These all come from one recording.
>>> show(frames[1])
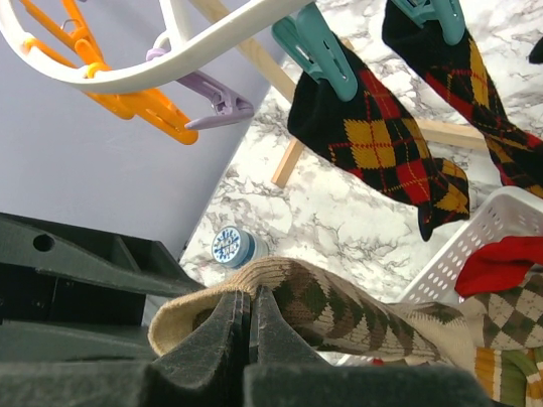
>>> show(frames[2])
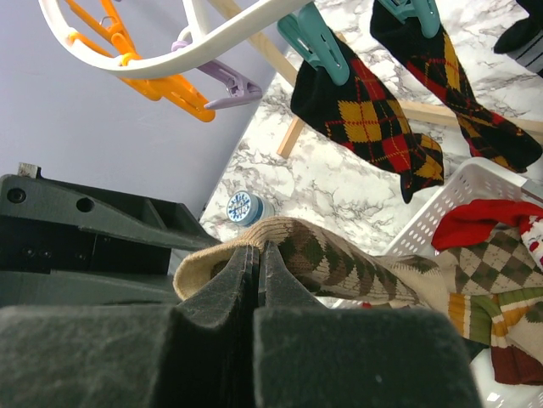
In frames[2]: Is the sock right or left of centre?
right
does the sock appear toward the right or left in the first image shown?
right
